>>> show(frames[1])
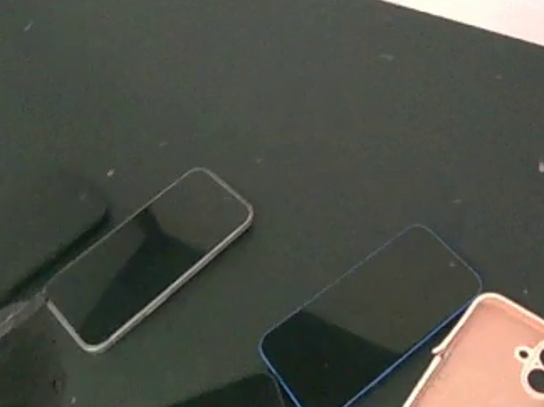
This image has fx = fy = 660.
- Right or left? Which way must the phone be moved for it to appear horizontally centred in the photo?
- left
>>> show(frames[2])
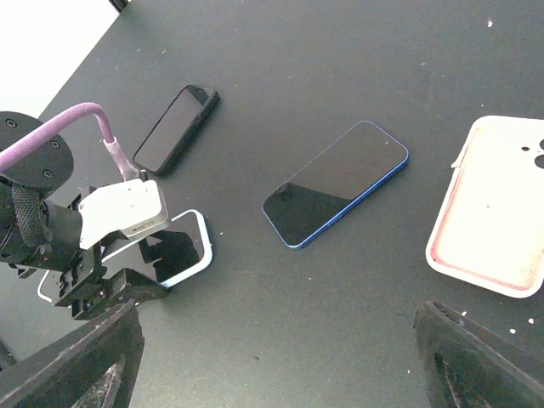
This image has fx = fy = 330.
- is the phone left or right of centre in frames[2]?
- right
